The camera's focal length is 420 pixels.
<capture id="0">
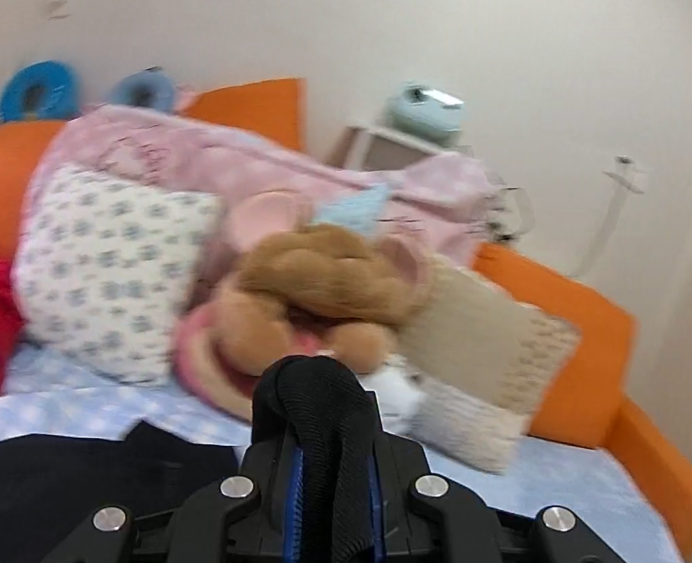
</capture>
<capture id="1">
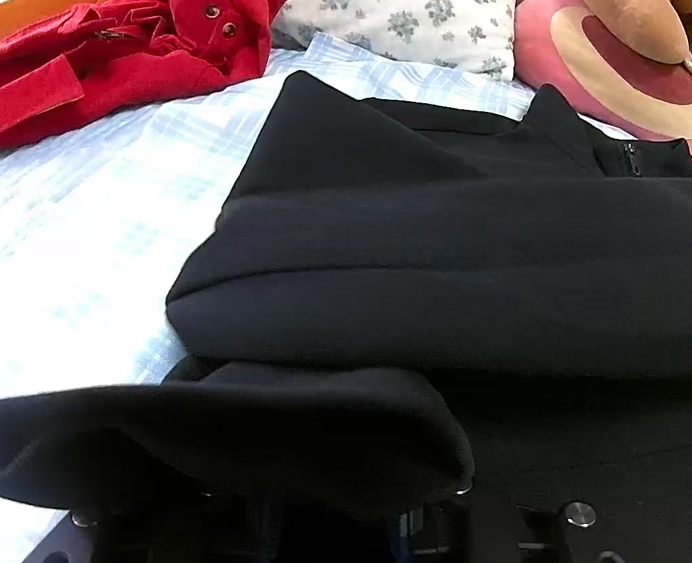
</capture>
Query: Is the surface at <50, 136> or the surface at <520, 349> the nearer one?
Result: The surface at <520, 349>
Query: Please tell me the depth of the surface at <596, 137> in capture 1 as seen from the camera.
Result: 296 mm
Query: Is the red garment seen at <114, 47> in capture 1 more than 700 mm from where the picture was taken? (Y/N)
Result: N
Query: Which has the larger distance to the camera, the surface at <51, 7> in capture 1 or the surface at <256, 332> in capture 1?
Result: The surface at <51, 7> in capture 1
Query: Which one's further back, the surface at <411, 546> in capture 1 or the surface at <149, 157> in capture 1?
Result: The surface at <149, 157> in capture 1
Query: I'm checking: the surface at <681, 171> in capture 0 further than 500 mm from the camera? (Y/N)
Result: Y
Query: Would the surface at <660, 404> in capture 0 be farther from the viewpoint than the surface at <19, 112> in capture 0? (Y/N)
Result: Y
